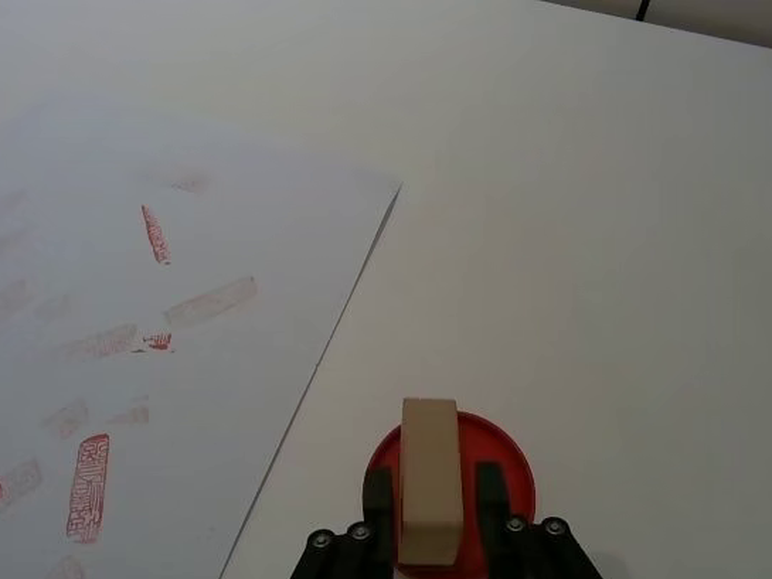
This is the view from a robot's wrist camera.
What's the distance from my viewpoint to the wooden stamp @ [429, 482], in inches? about 6.4 inches
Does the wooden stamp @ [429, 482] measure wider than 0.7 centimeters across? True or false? true
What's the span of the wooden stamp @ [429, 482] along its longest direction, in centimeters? about 5.0 centimeters
